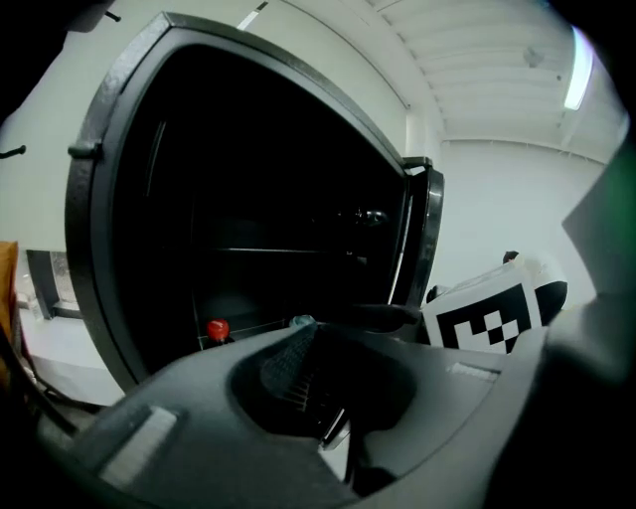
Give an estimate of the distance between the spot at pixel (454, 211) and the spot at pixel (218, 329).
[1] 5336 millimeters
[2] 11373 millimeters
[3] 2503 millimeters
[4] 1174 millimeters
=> 3
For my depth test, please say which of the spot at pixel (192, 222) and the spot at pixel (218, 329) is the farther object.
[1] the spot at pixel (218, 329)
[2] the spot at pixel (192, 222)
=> 2
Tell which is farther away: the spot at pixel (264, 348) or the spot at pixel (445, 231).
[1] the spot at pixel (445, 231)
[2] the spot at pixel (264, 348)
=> 1
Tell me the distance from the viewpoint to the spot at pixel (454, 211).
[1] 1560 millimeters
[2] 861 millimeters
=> 1
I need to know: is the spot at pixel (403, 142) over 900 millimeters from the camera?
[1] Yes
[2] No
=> 1
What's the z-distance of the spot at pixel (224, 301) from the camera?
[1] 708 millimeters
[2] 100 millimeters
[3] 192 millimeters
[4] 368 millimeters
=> 4
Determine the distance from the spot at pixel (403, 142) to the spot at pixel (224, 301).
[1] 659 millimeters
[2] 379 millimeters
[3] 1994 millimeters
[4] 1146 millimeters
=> 3
